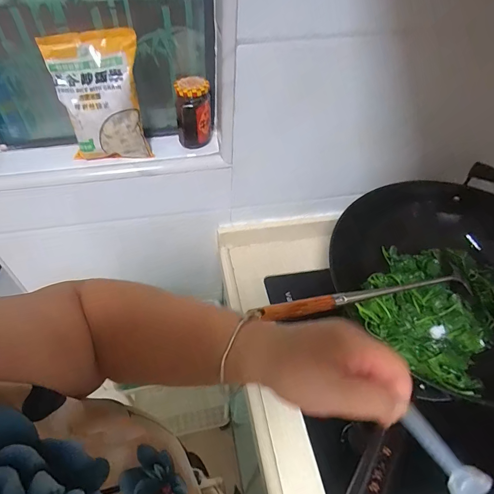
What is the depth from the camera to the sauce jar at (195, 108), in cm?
60.6
